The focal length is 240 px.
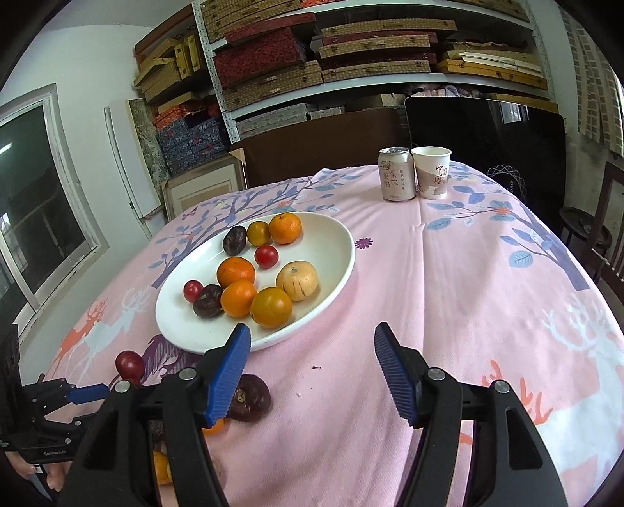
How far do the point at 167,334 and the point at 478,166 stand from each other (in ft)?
4.137

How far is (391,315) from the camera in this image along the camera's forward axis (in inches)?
8.22

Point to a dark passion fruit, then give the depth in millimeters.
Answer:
(249, 398), 156 millimeters

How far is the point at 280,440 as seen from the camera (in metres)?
0.138

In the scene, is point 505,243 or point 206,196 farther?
point 206,196

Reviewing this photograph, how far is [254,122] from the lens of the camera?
1.119m

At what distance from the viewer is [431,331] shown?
18.0 cm

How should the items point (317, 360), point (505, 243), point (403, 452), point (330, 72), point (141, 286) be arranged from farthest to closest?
1. point (330, 72)
2. point (141, 286)
3. point (505, 243)
4. point (317, 360)
5. point (403, 452)

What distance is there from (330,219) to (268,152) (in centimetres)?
102.4

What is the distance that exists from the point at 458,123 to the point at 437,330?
1.076 m

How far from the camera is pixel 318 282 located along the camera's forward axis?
10.26 inches

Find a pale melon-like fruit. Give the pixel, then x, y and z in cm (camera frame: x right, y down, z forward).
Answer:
(296,275), at (-1.6, 0.9, 22.9)

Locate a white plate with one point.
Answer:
(335,280)

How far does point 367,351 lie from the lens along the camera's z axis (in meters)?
0.185

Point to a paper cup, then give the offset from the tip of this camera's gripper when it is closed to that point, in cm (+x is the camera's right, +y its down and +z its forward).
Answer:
[430,171], offset (19.2, -19.3, 21.4)

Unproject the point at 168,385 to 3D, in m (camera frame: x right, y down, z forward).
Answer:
(-0.049, 0.041, 0.063)

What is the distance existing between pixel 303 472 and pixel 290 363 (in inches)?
3.78

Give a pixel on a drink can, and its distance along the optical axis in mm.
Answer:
(397, 173), 366 mm

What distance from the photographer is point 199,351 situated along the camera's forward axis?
0.582ft

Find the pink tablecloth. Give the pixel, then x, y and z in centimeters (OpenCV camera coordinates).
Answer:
(468,292), at (14.7, 2.5, 19.5)

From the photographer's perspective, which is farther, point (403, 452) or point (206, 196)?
point (206, 196)

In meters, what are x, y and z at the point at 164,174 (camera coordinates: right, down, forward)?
(-1.053, -0.642, 1.373)

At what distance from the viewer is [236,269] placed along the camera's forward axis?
0.259 metres
